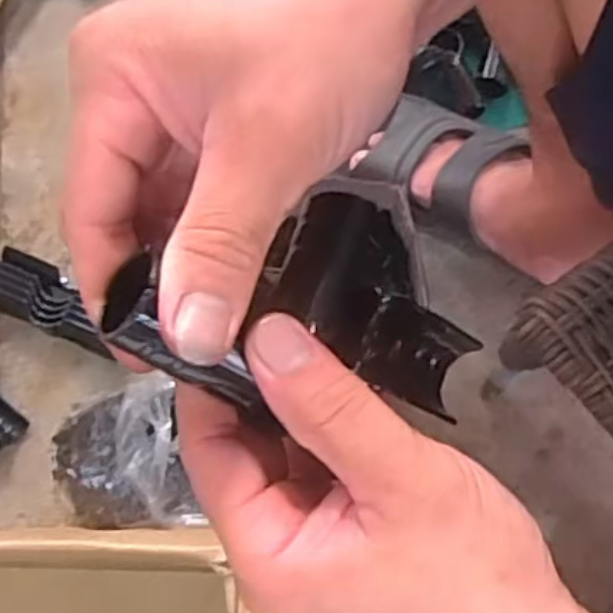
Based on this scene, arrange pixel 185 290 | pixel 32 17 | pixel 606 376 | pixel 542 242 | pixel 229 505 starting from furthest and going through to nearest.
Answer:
pixel 32 17
pixel 542 242
pixel 606 376
pixel 229 505
pixel 185 290

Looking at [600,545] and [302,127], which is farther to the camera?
[600,545]

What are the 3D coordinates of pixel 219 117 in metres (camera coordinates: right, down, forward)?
(-0.023, -0.050, 0.227)

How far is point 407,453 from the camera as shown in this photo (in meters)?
0.23

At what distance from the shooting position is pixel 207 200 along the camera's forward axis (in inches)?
8.87

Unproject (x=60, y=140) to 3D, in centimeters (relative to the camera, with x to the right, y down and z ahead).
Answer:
(-22.3, -14.9, 77.1)

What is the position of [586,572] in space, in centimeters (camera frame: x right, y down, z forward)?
(23.4, 22.1, 66.7)

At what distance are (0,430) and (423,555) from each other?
53.6cm

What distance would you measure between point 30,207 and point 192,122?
21.71 inches

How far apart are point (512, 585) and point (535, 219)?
0.42m

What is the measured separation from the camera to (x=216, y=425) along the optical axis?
0.26 m

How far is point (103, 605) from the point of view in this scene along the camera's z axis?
25.17 inches

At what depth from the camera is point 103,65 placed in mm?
231

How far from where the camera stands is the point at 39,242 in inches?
29.21

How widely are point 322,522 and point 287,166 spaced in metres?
0.10

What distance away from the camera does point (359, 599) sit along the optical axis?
22.7 centimetres

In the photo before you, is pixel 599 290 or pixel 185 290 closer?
pixel 185 290

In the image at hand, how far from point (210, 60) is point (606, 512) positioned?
582mm

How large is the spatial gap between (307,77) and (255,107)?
16 mm

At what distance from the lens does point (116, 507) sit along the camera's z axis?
65.3 cm

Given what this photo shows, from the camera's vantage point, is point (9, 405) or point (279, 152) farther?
point (9, 405)

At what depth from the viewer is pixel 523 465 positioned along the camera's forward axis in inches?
27.18

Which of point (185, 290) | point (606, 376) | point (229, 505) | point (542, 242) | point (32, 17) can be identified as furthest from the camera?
point (32, 17)
